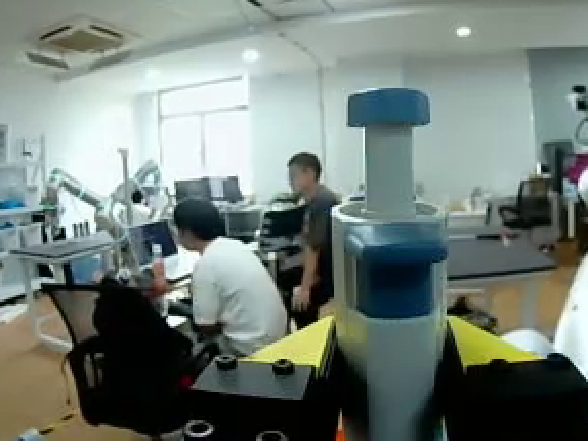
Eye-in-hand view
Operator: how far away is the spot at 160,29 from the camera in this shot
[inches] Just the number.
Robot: 151
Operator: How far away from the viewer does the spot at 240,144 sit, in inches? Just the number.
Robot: 225
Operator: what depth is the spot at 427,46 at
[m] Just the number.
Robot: 4.48
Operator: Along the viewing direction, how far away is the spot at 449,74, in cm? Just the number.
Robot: 481
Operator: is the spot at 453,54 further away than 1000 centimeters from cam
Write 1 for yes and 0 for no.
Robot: 0
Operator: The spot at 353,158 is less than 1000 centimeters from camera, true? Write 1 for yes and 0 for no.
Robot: 1
